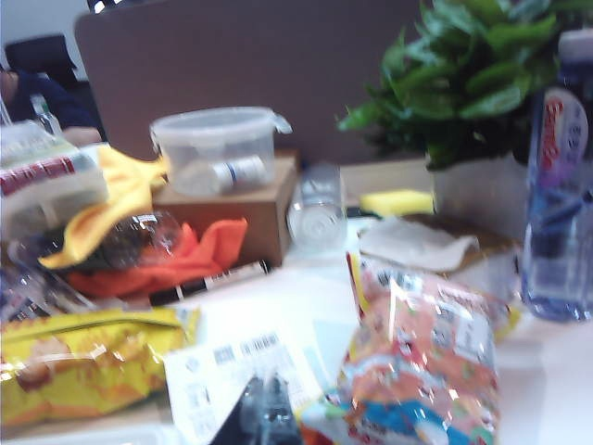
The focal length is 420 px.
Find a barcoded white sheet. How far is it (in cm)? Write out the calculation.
Pixel: (208, 375)
Edges: (170, 405), (302, 353)
Apparent span = sqrt((302 - 170)^2 + (405 - 353)^2) = 142 px
Real span ≈ 10.4 cm
Distance from the camera = focal length * real span / apparent span = 420 * 10.4 / 142 = 30.8 cm
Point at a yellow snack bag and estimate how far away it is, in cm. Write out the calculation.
Pixel: (72, 365)
Edges: (94, 312), (105, 413)
Apparent span = sqrt((105 - 94)^2 + (413 - 312)^2) = 102 px
Real span ≈ 8.6 cm
Distance from the camera = focal length * real span / apparent span = 420 * 8.6 / 102 = 35.4 cm
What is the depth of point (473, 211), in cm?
44.1
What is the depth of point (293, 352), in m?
0.340
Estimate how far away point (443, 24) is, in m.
0.371
